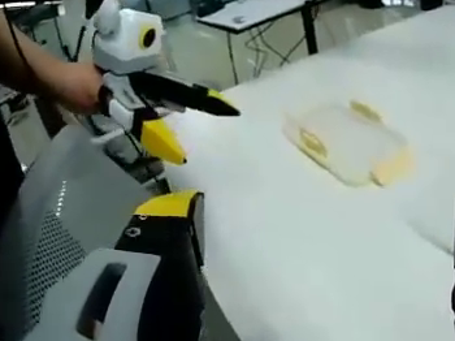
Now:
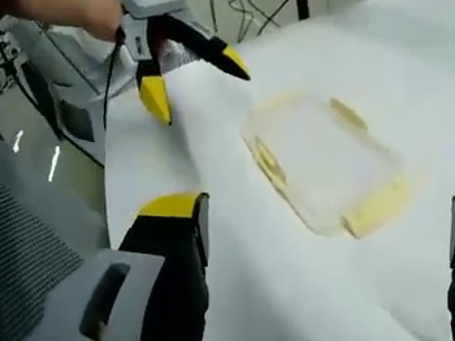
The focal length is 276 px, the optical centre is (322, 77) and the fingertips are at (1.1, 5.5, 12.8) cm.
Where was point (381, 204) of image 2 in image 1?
[396, 164]
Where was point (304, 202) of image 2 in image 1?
[341, 166]
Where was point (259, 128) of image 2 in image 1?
[302, 124]
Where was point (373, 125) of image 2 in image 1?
[385, 118]
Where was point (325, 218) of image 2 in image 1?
[357, 175]
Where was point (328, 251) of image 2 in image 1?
[362, 196]
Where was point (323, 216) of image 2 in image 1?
[355, 174]
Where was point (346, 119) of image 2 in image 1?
[364, 115]
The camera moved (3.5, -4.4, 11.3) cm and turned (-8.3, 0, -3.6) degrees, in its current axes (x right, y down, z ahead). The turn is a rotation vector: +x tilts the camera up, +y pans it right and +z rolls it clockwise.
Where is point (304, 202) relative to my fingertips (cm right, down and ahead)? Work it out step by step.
Same point in image 1: (341, 166)
Lens distortion: significant, but it mostly cancels in the depth
Without the rotation = (341, 166) rotated by (8.3, 0, 3.6) degrees = (336, 125)
Parallax in y = 125 - 202 = -77 px
Pixels from centre = 125 - 77 = 48 px
Depth = (focal length * move down - pixels from centre * move ahead) / parallax = (276 * (-4.4) - 48 * 11.3) / (-77) = (-1214.4 - 542.4) / (-77) = -1756.8 / (-77) = 22.8 cm
Right of the camera ≈ -1.5 cm
Down from the camera ≈ 11.1 cm
Offset = (right, down, depth) - fingertips = (-1.5, 11.1, 22.8) - (1.1, 5.5, 12.8) = (-2.6, 5.6, 10.0) cm
Between the fingers? no
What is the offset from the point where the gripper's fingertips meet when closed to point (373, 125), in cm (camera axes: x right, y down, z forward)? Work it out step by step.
Same point in image 1: (385, 118)
Lens distortion: small
Without the rotation = (385, 118) rotated by (8.3, 0, 3.6) degrees = (383, 82)
Parallax in y = 82 - 125 = -43 px
Pixels from centre = 82 - 77 = 5 px
Depth = (focal length * move down - pixels from centre * move ahead) / parallax = (276 * (-4.4) - 5 * 11.3) / (-43) = (-1214.4 - 56.5) / (-43) = -1270.9 / (-43) = 29.6 cm
Right of the camera ≈ 5.6 cm
Down from the camera ≈ 5.3 cm
Offset = (right, down, depth) - fingertips = (5.6, 5.3, 29.6) - (1.1, 5.5, 12.8) = (4.5, -0.2, 16.8) cm
Between the fingers? no
